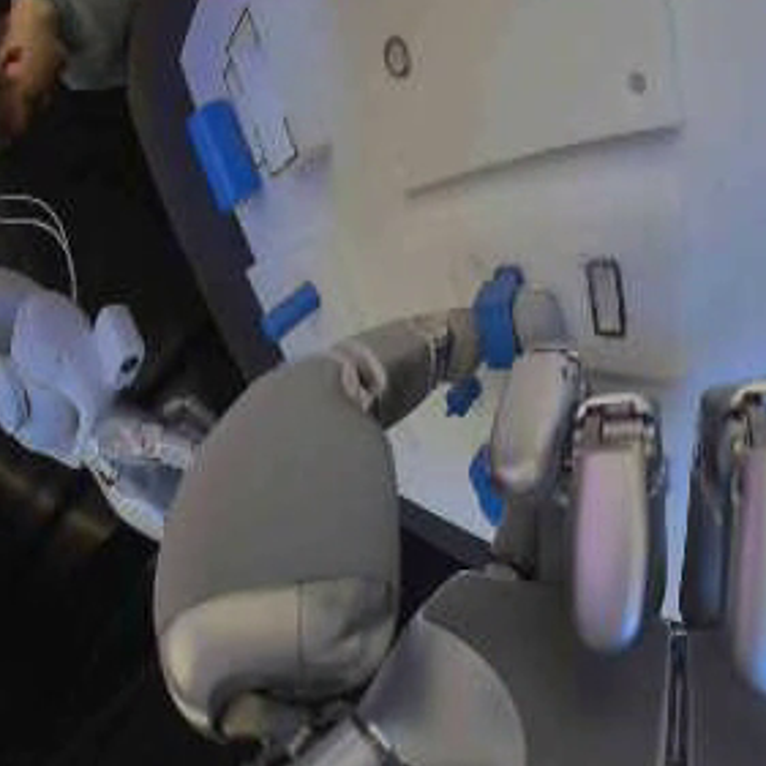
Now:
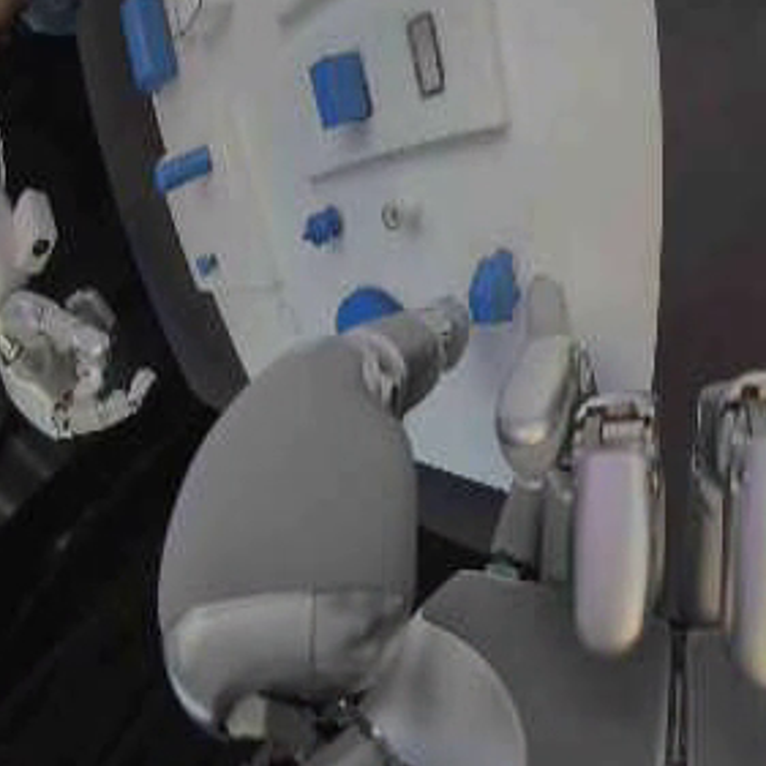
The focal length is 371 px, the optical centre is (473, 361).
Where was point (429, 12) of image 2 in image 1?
[615, 255]
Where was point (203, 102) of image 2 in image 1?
[299, 232]
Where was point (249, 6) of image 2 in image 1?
[356, 156]
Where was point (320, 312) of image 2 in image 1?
[448, 447]
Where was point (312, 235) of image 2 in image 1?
[456, 413]
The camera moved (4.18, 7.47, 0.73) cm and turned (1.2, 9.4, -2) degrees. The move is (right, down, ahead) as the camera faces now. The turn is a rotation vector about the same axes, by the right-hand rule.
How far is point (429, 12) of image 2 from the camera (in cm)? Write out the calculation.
In image 1: (615, 255)
Lens distortion: too large to triangulate
Estimated depth ≈ 10.7 cm
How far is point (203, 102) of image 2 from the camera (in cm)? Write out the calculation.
In image 1: (299, 232)
Lens distortion: too large to triangulate
Estimated depth ≈ 18.6 cm
